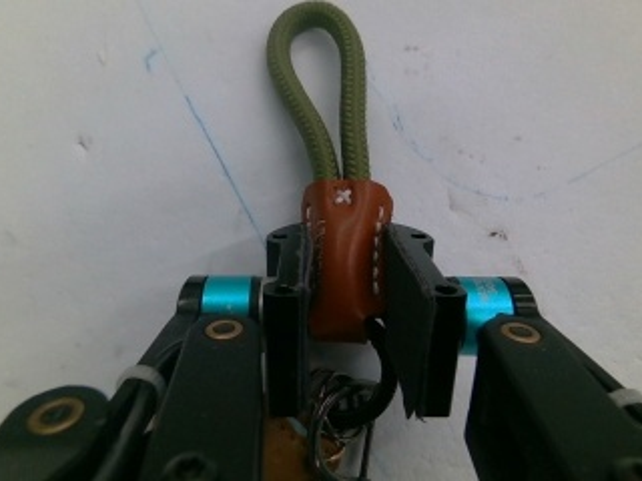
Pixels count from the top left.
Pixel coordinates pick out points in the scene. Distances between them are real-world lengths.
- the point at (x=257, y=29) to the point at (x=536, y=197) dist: 4.0in
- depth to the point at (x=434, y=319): 2.9in
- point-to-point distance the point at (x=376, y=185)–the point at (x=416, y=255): 0.8in
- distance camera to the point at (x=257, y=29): 5.4in
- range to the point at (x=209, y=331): 2.7in
